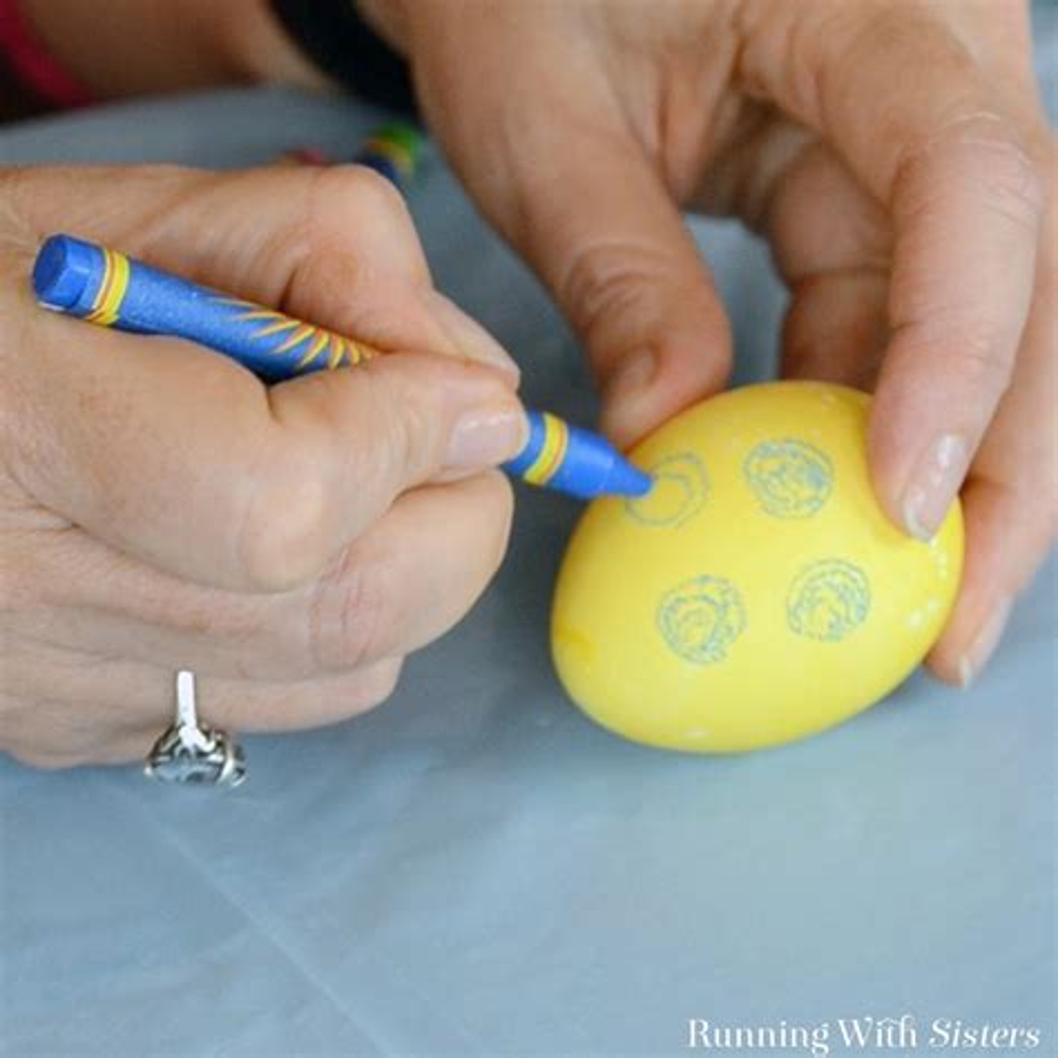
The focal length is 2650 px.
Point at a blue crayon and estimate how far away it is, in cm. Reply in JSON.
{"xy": [289, 351], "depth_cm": 33.6}
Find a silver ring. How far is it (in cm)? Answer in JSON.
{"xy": [195, 746], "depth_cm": 36.7}
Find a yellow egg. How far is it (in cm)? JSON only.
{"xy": [748, 579], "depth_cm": 37.4}
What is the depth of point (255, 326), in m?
0.332
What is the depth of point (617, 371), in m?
0.407
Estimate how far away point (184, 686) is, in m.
0.366
